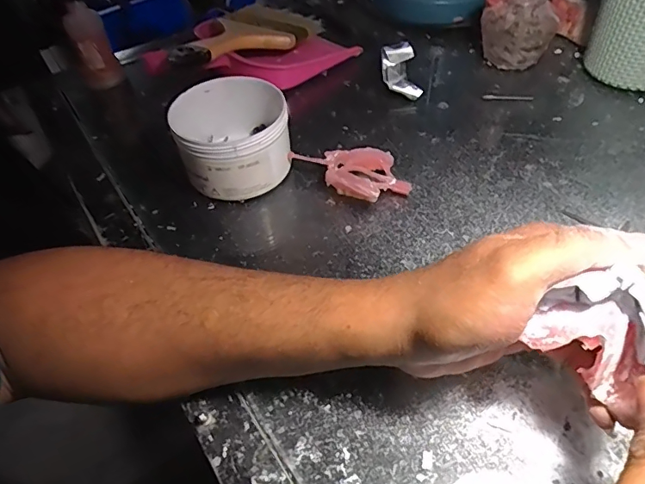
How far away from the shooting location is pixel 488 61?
51.3cm

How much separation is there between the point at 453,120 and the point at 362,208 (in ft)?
0.476

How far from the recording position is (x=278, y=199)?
1.310 feet

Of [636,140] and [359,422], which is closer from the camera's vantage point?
[359,422]

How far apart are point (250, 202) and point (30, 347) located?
0.632 feet

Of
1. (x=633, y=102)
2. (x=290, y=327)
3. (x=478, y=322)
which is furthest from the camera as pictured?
(x=633, y=102)

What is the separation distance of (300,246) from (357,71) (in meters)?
0.246

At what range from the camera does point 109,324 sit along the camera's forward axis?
9.70 inches

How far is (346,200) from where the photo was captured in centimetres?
38.6

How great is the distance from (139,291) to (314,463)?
13.1 centimetres

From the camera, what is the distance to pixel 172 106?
1.271 feet

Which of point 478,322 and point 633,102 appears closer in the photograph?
point 478,322

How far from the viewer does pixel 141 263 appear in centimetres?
26.5

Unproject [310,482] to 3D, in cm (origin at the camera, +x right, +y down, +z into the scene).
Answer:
(-0.6, 12.7, 25.3)

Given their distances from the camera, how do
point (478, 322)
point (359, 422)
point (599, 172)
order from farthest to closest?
point (599, 172) → point (359, 422) → point (478, 322)

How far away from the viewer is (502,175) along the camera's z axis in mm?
399

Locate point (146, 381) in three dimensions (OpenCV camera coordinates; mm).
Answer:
(-95, 76, 260)

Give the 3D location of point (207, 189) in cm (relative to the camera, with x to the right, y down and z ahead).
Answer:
(-9.2, -4.3, 38.5)

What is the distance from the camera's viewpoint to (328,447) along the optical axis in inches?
10.34

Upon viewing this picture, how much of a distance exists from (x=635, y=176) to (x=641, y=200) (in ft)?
0.089

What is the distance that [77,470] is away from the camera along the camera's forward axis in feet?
3.281

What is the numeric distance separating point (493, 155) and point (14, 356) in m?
0.377

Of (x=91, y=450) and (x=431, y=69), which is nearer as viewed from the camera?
(x=431, y=69)
